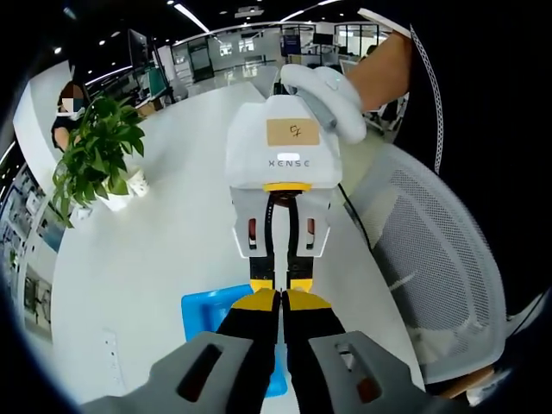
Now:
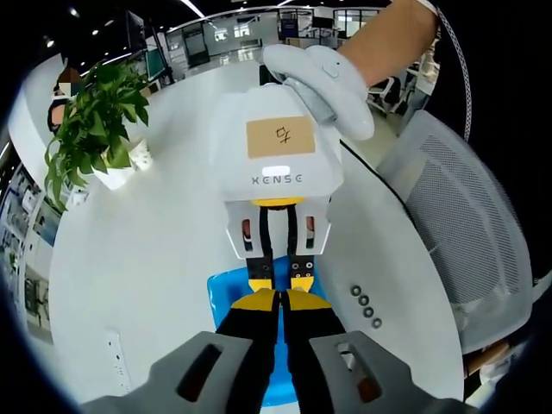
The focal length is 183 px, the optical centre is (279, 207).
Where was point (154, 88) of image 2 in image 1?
[158, 104]
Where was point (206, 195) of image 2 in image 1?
[190, 226]
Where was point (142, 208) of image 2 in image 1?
[139, 232]
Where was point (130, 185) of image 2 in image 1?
[129, 208]
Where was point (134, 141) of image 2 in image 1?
[131, 170]
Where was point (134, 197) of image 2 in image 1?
[133, 220]
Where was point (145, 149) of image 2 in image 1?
[141, 178]
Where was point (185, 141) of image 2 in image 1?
[178, 171]
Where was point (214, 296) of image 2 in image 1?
[186, 311]
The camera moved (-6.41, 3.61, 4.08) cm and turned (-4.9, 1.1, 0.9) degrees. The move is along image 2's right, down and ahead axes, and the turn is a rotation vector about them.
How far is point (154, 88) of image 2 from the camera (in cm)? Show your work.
Same point in image 1: (158, 104)
Lens distortion: too large to triangulate
Depth by eye: about 182.4 cm
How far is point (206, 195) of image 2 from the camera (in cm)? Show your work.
Same point in image 1: (190, 226)
Lens distortion: too large to triangulate
Depth by eye: about 32.2 cm
